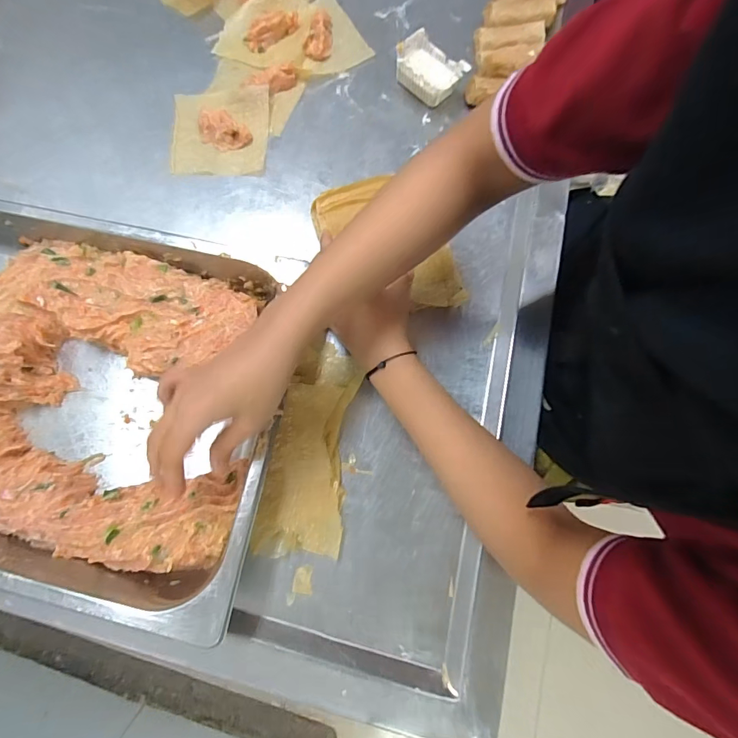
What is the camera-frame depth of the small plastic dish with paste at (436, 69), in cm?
48.9
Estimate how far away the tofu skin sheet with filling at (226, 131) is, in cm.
49.8
